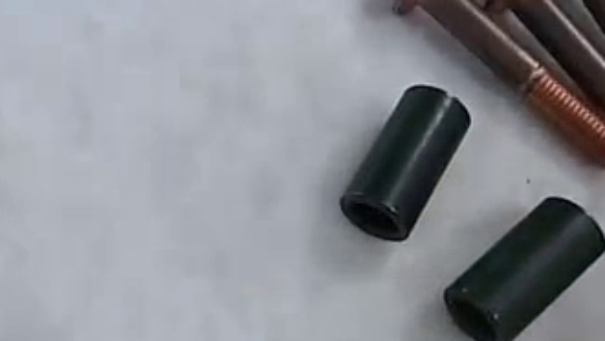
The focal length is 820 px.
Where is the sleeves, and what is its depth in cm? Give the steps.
Location: (404, 164)
Endpoints: (366, 232), (444, 90)
Apparent size = √((444 - 366)² + (232 - 90)²) = 162 px
Real size ≈ 3.7 cm
Distance from the camera = focal length · real size / apparent size = 820 · 3.7 / 162 = 18.7 cm
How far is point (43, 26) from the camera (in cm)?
22.0
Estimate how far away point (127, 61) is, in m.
0.216
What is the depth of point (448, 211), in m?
0.198
